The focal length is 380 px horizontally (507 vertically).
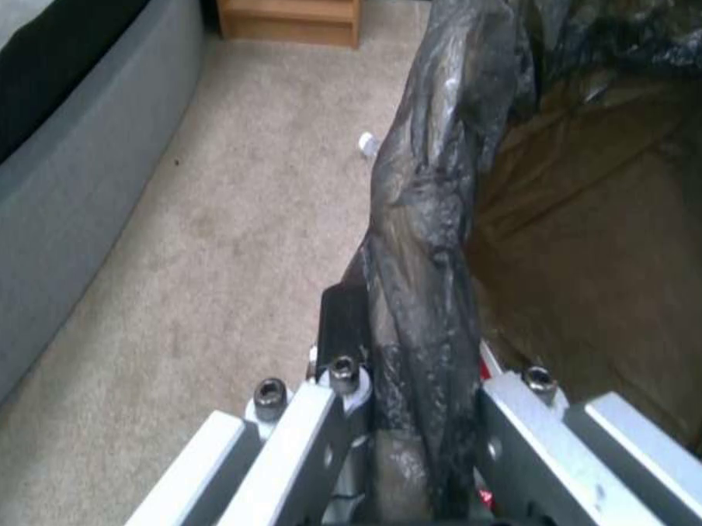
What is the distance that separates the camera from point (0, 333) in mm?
492

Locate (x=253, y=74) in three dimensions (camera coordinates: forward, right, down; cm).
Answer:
(99.5, -25.5, -36.9)

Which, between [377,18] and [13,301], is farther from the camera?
[377,18]

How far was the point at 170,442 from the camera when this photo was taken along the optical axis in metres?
0.510

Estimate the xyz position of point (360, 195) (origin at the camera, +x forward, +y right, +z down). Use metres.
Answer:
(0.765, 0.019, -0.101)

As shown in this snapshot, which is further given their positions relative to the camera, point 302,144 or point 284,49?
point 284,49

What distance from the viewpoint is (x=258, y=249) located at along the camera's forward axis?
27.14 inches

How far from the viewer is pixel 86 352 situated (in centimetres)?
57.4

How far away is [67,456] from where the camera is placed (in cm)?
49.6

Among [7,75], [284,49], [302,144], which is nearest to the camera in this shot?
[7,75]

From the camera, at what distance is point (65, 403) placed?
53.1 cm

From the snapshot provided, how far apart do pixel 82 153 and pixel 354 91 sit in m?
0.604

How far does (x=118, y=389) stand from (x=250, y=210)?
0.320 meters

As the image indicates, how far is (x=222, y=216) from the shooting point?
730 millimetres

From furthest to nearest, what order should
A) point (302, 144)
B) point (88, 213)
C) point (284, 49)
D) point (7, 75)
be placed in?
point (284, 49)
point (302, 144)
point (88, 213)
point (7, 75)

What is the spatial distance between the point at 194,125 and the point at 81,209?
1.097ft

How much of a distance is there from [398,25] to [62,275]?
1.002 metres

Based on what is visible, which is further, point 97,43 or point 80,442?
point 97,43

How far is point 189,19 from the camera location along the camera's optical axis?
0.894 metres

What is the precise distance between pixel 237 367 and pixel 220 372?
2.5 centimetres

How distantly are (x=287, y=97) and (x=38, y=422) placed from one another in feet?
2.284

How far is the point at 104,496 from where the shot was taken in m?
0.474

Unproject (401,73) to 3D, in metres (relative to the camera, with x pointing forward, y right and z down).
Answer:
(1.019, 0.135, -0.378)
